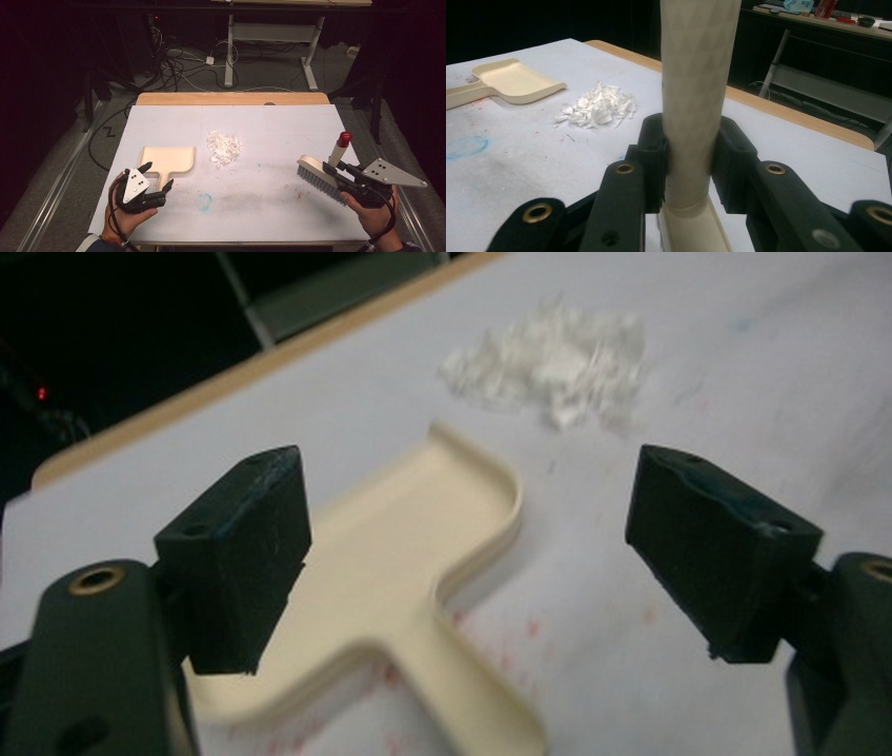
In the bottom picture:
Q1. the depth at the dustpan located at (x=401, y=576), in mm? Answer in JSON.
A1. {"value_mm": 215}

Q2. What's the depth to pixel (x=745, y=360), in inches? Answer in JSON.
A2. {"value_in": 10.7}

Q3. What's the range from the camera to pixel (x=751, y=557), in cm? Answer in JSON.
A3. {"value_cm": 7.4}

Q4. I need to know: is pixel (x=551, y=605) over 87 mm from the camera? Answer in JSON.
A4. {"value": true}

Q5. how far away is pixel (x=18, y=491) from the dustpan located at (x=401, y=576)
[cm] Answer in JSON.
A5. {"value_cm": 126.6}

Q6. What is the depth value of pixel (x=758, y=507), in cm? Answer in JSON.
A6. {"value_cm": 7.8}

